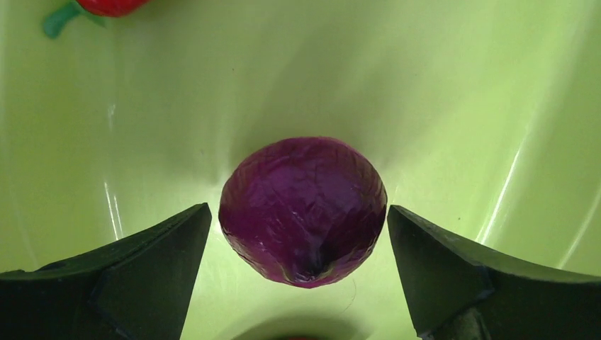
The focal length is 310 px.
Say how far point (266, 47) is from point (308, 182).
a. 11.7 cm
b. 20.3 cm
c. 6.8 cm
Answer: c. 6.8 cm
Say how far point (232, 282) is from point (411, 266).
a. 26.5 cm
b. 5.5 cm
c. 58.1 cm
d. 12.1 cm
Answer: d. 12.1 cm
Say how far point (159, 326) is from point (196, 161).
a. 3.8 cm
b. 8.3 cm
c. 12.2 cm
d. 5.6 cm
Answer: b. 8.3 cm
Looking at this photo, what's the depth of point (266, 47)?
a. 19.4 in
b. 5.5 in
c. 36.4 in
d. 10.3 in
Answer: b. 5.5 in
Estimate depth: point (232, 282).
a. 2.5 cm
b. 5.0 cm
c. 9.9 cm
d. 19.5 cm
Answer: d. 19.5 cm
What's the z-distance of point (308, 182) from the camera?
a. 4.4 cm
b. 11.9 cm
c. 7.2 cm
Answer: b. 11.9 cm
